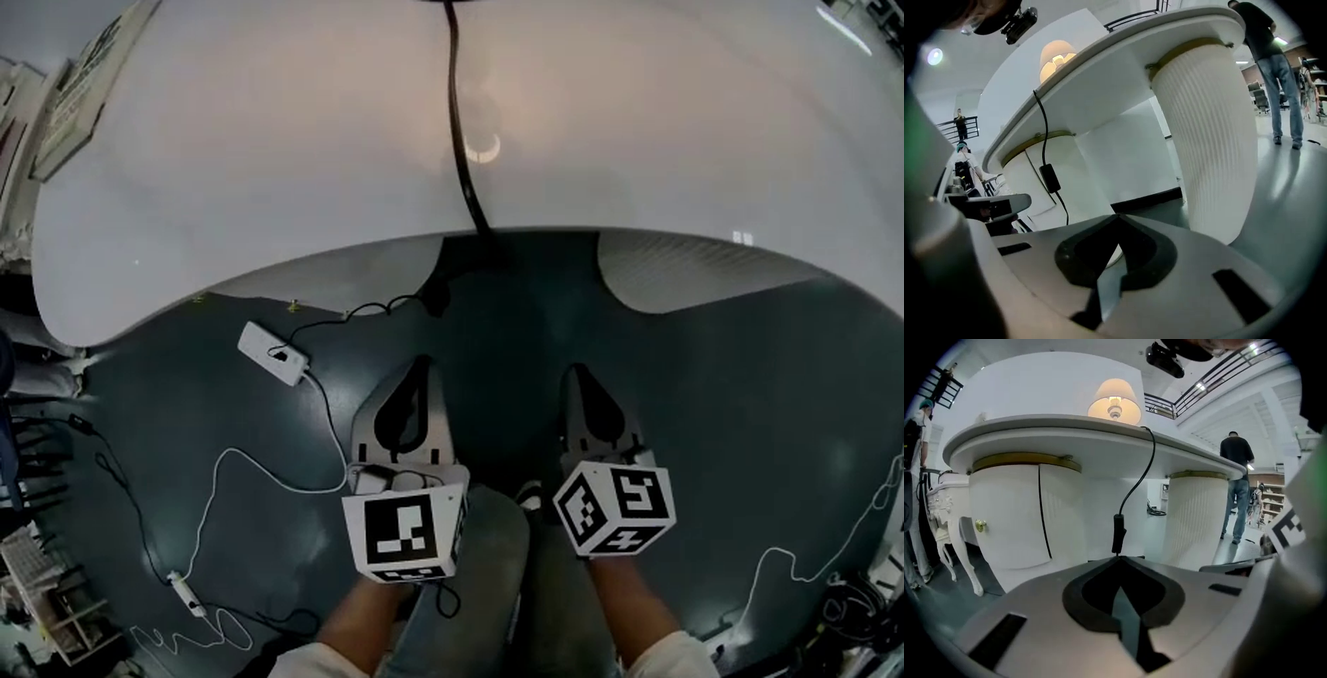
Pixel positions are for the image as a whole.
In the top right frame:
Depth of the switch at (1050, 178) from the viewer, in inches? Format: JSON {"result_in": 7.1}
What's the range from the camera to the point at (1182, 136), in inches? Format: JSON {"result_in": 9.3}
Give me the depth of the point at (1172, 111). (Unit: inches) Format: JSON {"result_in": 8.7}
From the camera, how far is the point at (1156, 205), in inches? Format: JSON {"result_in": 28.0}
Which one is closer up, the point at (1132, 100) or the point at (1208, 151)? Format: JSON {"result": "point at (1208, 151)"}
